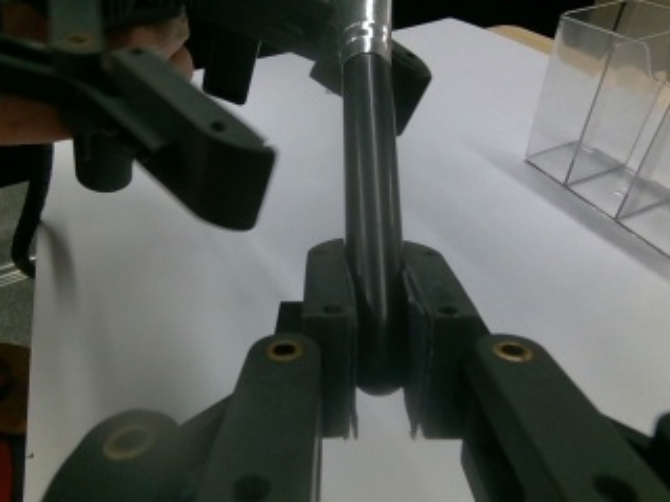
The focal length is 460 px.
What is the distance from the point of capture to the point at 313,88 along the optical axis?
44.8 cm

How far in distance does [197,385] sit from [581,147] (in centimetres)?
26.4

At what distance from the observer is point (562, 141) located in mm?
298

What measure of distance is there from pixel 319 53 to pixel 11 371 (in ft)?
0.944

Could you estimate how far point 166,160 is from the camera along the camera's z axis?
0.090 meters

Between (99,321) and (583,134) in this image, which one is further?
(583,134)

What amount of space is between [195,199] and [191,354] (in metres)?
0.151

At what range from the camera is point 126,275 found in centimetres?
26.4

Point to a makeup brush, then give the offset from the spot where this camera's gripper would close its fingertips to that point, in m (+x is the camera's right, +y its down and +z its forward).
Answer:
(369,210), offset (0.000, -0.015, -0.019)

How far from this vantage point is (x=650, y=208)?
0.256 m

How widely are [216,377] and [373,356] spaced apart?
147 mm

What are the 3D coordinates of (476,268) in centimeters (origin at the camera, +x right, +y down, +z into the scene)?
(7.9, 1.0, 25.7)

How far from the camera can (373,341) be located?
0.282 ft

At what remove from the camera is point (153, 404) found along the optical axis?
0.666 feet

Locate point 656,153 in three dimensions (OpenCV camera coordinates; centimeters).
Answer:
(17.1, -5.2, 24.2)

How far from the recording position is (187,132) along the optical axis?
84mm

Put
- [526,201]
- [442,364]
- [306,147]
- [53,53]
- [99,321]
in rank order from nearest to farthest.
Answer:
[442,364]
[53,53]
[99,321]
[526,201]
[306,147]

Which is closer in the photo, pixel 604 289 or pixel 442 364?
pixel 442 364
